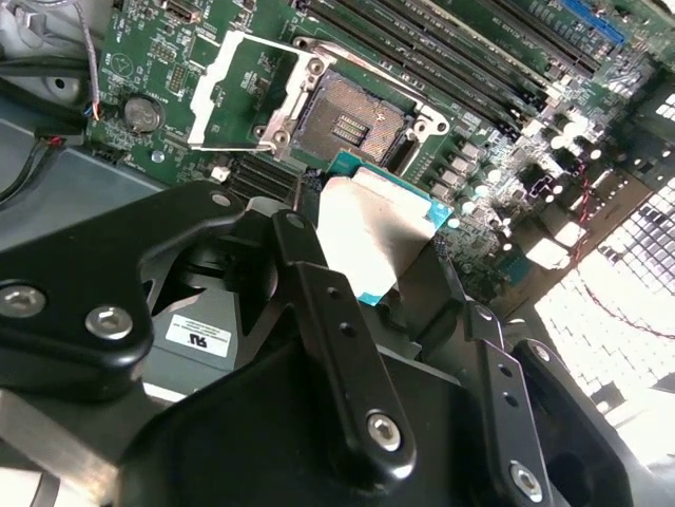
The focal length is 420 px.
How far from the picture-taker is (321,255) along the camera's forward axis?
103 mm

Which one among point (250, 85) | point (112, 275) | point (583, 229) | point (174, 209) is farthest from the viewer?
point (583, 229)

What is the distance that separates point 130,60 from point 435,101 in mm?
175

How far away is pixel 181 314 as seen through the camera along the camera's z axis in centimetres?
20.8

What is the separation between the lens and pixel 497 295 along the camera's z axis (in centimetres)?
30.3

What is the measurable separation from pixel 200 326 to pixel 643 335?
0.736ft

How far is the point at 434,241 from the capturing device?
0.491 ft

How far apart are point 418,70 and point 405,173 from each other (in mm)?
63

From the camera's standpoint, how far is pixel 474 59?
0.227m

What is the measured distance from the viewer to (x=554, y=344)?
0.256 metres

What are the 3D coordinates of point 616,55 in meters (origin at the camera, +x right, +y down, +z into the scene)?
(0.154, -0.108, 0.227)

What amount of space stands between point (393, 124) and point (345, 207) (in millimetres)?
126

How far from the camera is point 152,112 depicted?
24.3 centimetres

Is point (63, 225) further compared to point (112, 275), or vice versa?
point (63, 225)

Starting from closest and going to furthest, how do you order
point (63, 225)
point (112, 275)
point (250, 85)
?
1. point (112, 275)
2. point (63, 225)
3. point (250, 85)

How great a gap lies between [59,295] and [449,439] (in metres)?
0.070

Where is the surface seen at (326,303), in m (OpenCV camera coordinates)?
(-0.002, 0.010, 0.083)

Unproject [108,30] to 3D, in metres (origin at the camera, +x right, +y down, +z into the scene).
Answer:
(-0.124, -0.120, 0.224)

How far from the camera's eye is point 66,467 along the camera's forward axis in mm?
58

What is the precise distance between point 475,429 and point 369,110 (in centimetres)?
20.2

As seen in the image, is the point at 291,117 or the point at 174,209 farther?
the point at 291,117

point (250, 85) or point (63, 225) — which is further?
point (250, 85)

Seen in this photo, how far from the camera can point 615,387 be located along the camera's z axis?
21.0cm
